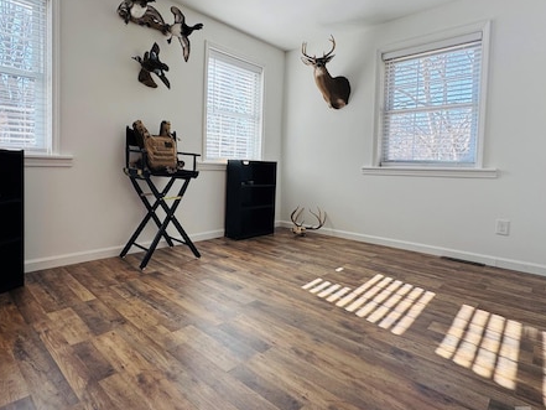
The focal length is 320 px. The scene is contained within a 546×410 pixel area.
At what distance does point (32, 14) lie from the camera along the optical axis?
219cm

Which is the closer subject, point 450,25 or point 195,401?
point 195,401

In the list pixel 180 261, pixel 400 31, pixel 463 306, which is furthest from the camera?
pixel 400 31

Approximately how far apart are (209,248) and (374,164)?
2.15 meters

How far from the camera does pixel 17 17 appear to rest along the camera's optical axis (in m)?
2.12

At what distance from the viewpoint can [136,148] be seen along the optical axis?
279 centimetres

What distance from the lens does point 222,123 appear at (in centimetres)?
383

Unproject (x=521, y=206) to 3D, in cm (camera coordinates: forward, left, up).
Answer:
(303, -219, 1)

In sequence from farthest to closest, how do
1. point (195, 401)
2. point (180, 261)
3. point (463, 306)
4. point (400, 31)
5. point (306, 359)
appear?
1. point (400, 31)
2. point (180, 261)
3. point (463, 306)
4. point (306, 359)
5. point (195, 401)

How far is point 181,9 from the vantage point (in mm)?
3120

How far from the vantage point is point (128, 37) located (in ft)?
8.87

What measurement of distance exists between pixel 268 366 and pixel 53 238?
206 centimetres

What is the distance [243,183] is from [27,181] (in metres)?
2.12

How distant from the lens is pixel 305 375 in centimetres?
141

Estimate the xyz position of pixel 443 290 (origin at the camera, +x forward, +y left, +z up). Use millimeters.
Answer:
(2483, -1227, -609)

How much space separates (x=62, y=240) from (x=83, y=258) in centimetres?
23

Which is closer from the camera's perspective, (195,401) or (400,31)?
(195,401)

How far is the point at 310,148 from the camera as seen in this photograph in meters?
4.37

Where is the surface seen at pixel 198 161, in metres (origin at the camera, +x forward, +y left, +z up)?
(3.54, 0.87, 0.51)

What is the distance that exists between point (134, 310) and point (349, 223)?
2848mm

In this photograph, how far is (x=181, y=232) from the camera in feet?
9.64

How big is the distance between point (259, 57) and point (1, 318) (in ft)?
12.4

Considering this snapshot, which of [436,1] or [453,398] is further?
[436,1]
